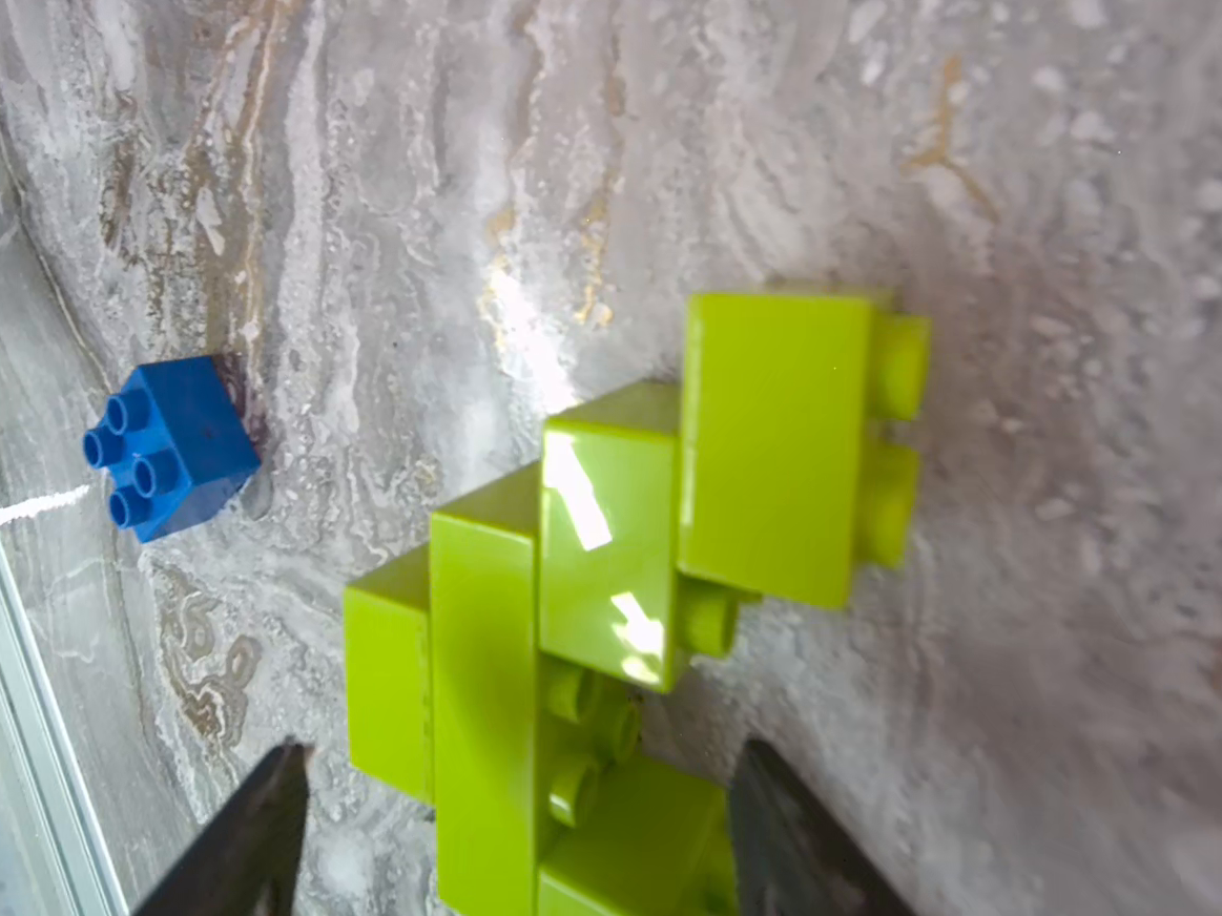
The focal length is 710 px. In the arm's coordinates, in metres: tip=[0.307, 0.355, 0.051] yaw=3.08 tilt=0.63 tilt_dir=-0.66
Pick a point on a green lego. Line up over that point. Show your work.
Green lego: pixel (603, 592)
Spot straight below the gripper: (544, 748)
Gap right in the image ≈ 0.010 m
Gap up in the image ≈ 0.025 m
Image right, in the arm's axes = (cos(yaw), sin(yaw)) = (cos(3.08), sin(3.08)) = (-0.998, 0.062)
Image up, in the arm's axes = (-sin(yaw), cos(yaw)) = (-0.062, -0.998)
Move = gap right × image right + gap up × image up = 0.010 × (-0.998, 0.062) + 0.025 × (-0.062, -0.998) = (-0.012, -0.024) m
Goal = tip + move = (0.307, 0.355) + (-0.012, -0.024) = (0.295, 0.331) m
Distance to move = √((-0.012)² + (-0.024)²) = 0.027 m
Lined up already (within 0.02 m)? 0.027 ≥ 0.02, so no
